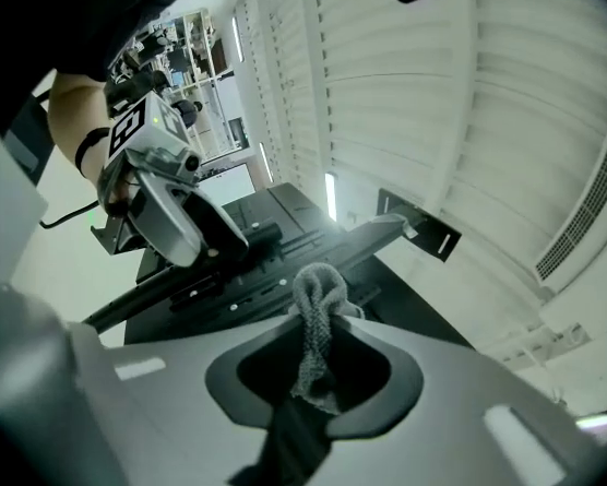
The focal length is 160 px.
**Question:** If you measured from the camera, would the surface at column 225, row 182 or the bunched grey cloth located at column 316, row 315 be closer?
A) the surface at column 225, row 182
B) the bunched grey cloth located at column 316, row 315
**Answer:** B) the bunched grey cloth located at column 316, row 315

